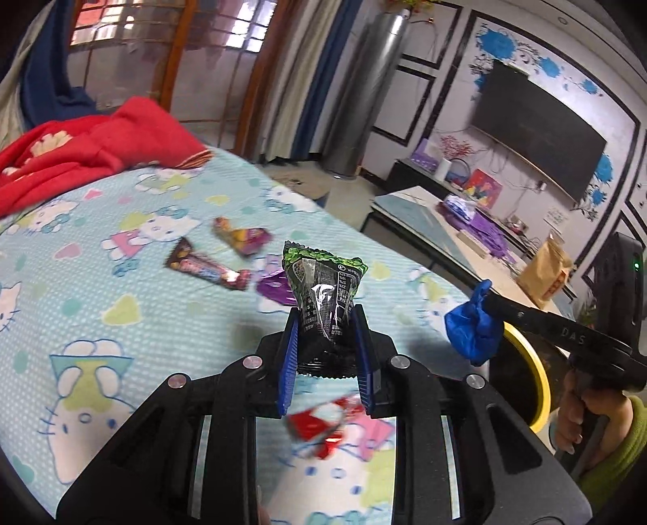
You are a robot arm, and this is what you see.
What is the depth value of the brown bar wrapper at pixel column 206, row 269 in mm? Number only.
205

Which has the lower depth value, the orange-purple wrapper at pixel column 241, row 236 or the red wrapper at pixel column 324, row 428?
red wrapper

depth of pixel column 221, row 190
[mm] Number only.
342

